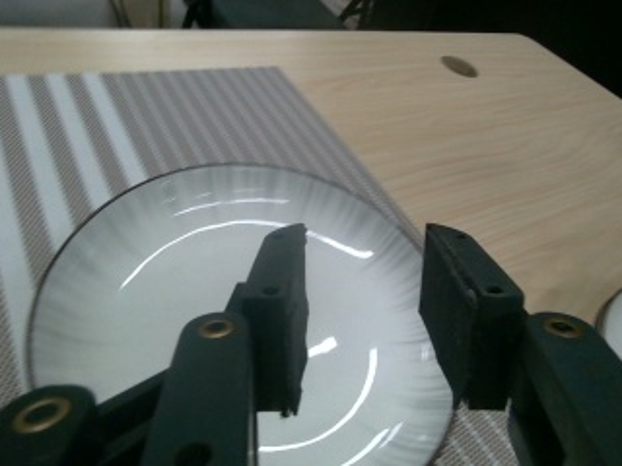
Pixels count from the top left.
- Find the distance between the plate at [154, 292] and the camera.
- About 8.0 inches
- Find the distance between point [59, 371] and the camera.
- About 6.1 inches
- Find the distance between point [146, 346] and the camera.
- About 7.4 inches
